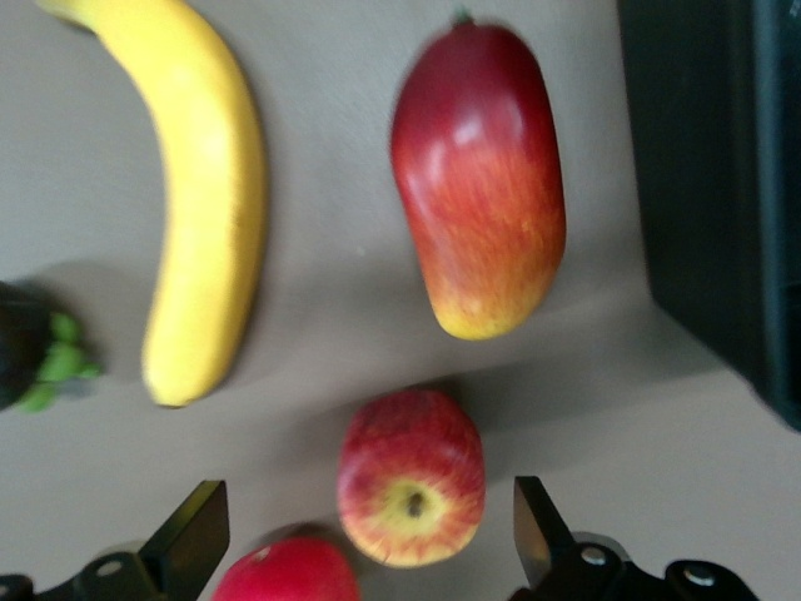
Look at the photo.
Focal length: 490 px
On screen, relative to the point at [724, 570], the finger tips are higher.
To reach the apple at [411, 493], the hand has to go right.
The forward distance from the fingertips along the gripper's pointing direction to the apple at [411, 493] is 3 cm.
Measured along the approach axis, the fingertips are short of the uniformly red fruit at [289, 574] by 6 cm.
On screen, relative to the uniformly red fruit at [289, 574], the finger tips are higher.
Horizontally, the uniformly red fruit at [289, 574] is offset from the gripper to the left.
